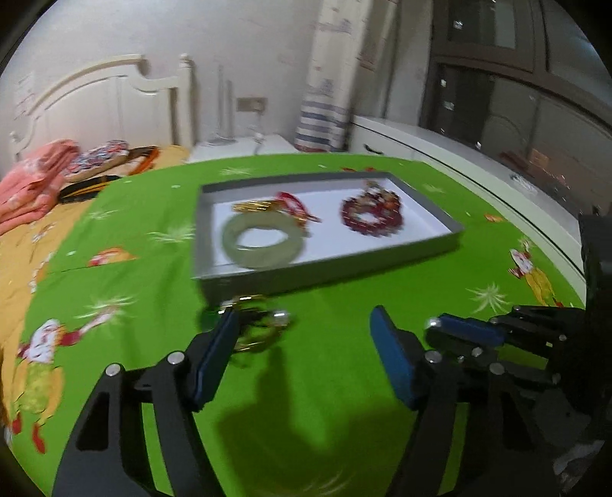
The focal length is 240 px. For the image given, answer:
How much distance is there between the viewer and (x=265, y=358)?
0.490 feet

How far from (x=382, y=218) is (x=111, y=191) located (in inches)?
19.06

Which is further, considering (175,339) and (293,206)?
(293,206)

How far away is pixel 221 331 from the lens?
0.093m

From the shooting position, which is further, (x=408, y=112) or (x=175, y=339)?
(x=408, y=112)

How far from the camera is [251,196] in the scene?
0.308 m

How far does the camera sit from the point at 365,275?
0.218 meters

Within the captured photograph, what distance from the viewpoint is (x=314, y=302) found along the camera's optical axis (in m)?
0.190

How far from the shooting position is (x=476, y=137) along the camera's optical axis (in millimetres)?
769

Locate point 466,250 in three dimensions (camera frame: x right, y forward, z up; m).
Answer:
(0.216, 0.265, 0.001)

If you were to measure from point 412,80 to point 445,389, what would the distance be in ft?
4.191

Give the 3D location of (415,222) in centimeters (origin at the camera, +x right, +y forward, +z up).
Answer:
(15.3, 30.0, 4.1)

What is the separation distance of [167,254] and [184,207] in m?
0.103

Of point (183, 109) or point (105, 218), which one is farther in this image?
point (183, 109)

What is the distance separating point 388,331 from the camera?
0.092 meters

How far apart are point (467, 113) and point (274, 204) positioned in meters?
1.108

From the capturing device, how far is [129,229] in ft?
0.806

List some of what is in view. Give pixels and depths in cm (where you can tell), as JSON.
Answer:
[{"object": "dark red bead bracelet", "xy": [373, 214]}, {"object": "shallow grey cardboard tray", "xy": [428, 245], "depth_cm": 22.6}, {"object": "small pearl", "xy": [281, 317], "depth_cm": 16.6}, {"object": "green printed cloth", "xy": [325, 375], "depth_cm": 14.2}, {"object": "pale green jade bangle", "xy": [264, 239]}]
